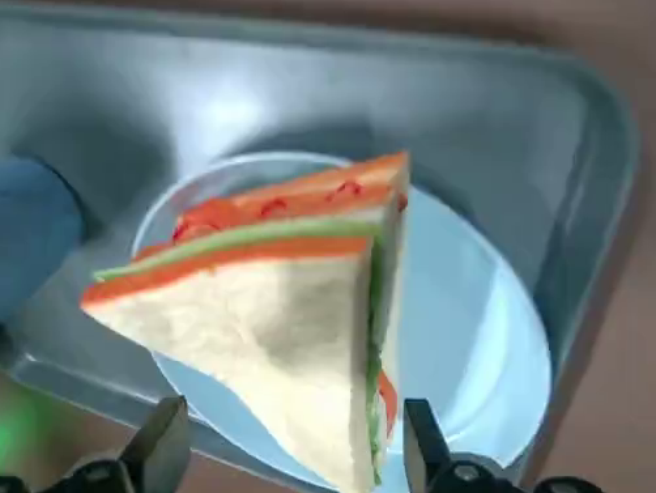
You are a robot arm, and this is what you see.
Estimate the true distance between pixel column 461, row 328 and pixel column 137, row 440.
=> I get 12 centimeters.
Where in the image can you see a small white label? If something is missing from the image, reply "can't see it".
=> can't see it
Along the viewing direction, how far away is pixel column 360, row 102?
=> 18 centimeters from the camera.
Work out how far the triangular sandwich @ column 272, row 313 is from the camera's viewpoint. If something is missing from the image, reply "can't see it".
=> It's about 15 centimeters away.
